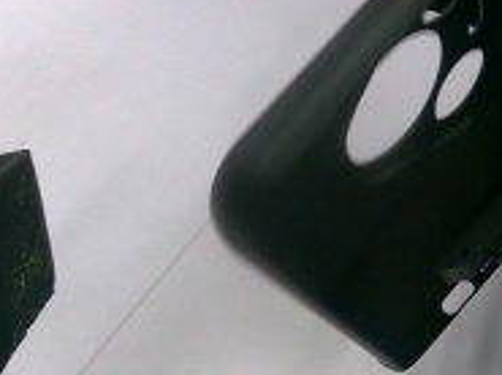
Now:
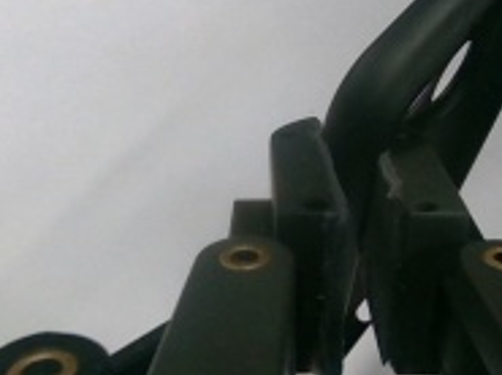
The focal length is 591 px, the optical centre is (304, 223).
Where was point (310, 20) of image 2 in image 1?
[154, 47]
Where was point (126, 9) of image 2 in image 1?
out of view
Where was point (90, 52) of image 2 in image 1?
out of view
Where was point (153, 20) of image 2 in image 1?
out of view
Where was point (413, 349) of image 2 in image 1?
on the gripper
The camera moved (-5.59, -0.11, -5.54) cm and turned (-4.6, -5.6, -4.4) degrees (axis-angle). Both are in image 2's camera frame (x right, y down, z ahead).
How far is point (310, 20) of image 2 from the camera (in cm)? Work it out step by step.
Match in image 1: (154, 47)
Lens distortion: small
Corrected for the turn = (154, 47) rotated by (4.6, 5.6, 4.4) degrees = (227, -11)
Parallax in x = 227 - 310 = -83 px
Pixels from centre = 227 - 304 = -77 px
Depth = (focal length * move right - pixels from centre * move ahead) / parallax = (591 * (-5.59) - (-77) * (-5.54)) / (-83) = (-3303.69 - 426.58) / (-83) = -3730.27 / (-83) = 44.9 cm
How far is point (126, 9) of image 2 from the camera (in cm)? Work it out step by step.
Match in image 1: out of view, so can't triangulate
Depth by eye ~ 41.2 cm
